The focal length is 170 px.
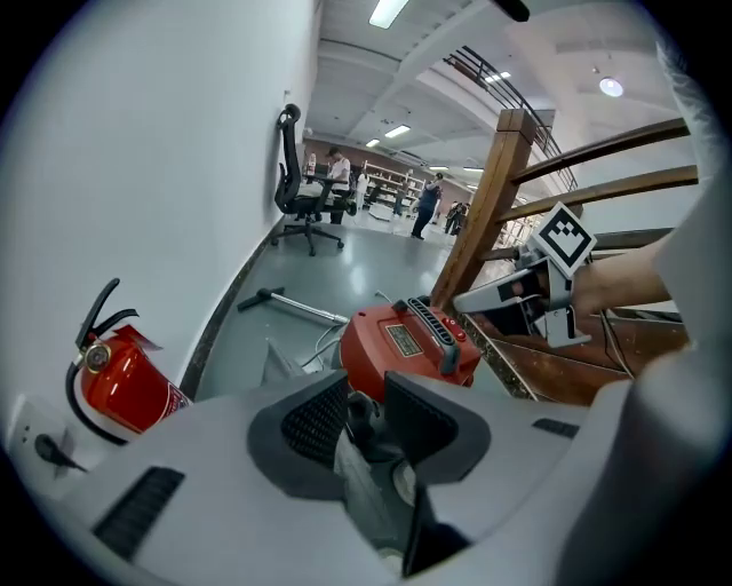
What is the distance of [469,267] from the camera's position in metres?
0.89

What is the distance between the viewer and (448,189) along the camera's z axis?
209.53 inches

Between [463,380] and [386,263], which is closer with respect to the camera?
[463,380]

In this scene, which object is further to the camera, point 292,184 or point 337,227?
point 337,227

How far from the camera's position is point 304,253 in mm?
1429

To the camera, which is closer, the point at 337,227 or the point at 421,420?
the point at 421,420

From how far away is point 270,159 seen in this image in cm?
102.9

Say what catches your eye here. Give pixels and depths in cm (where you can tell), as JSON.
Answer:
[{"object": "vacuum cleaner", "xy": [394, 350], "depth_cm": 23.1}, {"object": "fire extinguisher", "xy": [125, 385]}]

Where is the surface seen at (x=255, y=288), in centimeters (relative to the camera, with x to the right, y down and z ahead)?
(-63.4, -0.5, 89.2)

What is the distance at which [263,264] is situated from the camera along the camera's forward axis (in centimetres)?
111.9

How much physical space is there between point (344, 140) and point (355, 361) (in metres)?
7.09

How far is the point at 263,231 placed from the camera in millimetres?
1255

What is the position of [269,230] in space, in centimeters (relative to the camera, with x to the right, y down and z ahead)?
(-89.5, -55.1, 143.0)

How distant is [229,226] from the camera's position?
2.139 feet

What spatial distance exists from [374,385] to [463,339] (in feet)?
0.56

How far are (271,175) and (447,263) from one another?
1.51 m

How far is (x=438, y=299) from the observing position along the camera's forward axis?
42.78 inches

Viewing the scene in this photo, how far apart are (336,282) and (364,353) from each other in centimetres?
98.7
